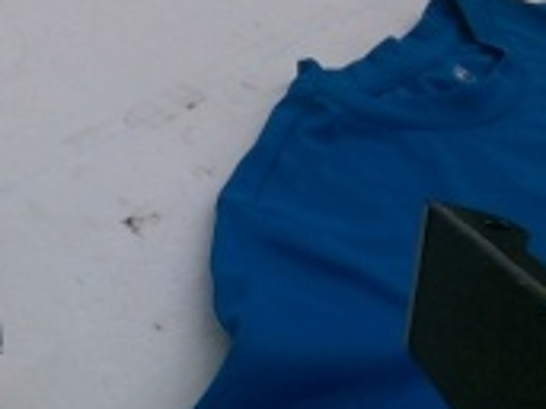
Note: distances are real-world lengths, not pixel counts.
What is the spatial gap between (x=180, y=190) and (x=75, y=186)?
0.124ft

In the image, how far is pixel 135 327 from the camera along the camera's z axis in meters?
0.199

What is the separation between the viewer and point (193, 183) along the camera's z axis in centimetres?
25.3

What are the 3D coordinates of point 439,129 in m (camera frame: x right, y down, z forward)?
(0.066, -0.030, 0.304)

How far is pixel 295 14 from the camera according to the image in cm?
37.0

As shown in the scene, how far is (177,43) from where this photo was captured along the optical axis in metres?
0.326

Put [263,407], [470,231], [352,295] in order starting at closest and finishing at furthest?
[470,231], [263,407], [352,295]

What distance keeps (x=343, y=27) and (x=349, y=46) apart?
0.70 inches

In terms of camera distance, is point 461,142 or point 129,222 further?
point 461,142

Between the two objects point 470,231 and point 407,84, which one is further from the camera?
point 407,84

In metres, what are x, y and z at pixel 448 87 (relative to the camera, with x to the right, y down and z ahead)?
(0.075, -0.051, 0.328)

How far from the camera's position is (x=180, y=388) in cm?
18.7

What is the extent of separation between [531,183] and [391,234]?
7.5cm

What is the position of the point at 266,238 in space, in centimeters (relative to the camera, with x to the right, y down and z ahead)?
(-0.3, 1.1, 23.1)

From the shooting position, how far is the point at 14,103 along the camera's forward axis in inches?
10.50

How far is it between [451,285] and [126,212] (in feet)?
0.486

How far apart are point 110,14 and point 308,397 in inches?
8.75

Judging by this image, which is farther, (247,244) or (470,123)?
(470,123)

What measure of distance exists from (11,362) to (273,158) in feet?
0.415

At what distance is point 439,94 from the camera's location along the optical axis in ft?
1.047

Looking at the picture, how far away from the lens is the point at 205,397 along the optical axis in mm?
182

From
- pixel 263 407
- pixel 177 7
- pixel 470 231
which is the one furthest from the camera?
pixel 177 7

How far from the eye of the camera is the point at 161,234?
230 millimetres
